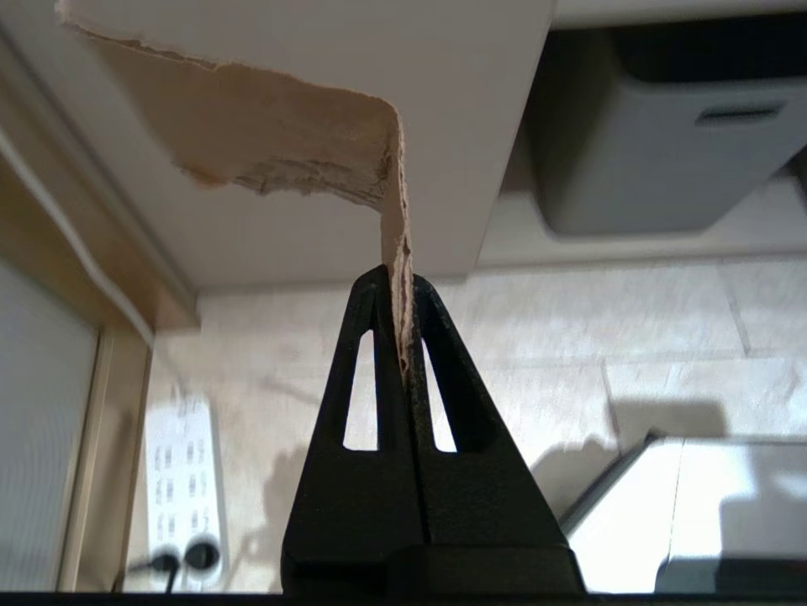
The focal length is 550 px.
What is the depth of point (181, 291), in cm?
77.3
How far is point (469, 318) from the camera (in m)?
0.800
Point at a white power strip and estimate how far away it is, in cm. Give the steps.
Pixel: (178, 427)
Opposite edges: (147, 498), (219, 491)
Size in the image = √((219 - 147)² + (498 - 491)²) = 72 px
Actual size ≈ 9.3 cm
Distance = focal length × actual size / size in the image = 550 × 9.3 / 72 = 71.0 cm
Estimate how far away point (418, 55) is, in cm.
43.9
